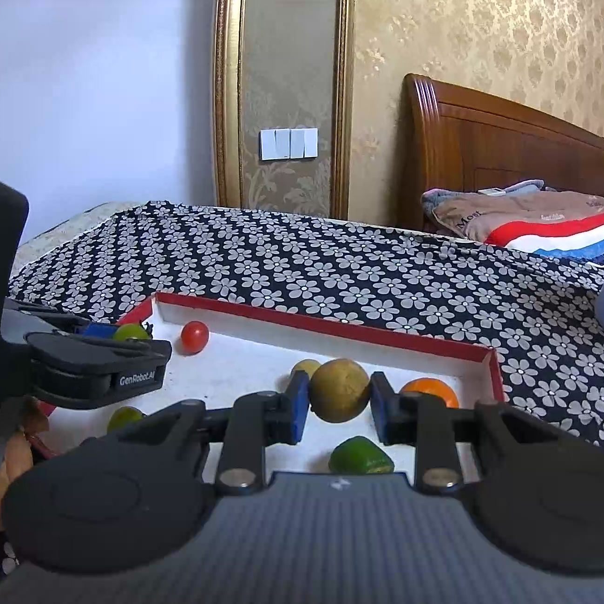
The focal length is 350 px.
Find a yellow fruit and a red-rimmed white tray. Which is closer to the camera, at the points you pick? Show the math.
Yellow fruit: pixel (340, 384), depth ≈ 13.3 cm
Red-rimmed white tray: pixel (252, 349), depth ≈ 29.7 cm
Depths: 13.3 < 29.7
Closer: yellow fruit
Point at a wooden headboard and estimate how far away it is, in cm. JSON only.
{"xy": [472, 139], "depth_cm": 114.6}
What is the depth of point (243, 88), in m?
0.81
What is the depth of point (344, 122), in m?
0.97
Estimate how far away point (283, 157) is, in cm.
95.3
